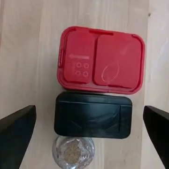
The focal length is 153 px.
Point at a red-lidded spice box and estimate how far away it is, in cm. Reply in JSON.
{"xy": [101, 59], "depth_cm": 11.3}
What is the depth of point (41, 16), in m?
0.192
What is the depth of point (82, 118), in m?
0.109
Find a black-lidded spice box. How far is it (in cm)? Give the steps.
Position in the image: (94, 115)
Opposite edges: (55, 113), (131, 118)
Apparent size = √((131 - 55)² + (118 - 113)²) = 76 px
Physical size ≈ 5.6 cm
Distance = focal length × physical size / apparent size = 153 × 5.6 / 76 = 11.3 cm
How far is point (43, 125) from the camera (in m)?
0.186
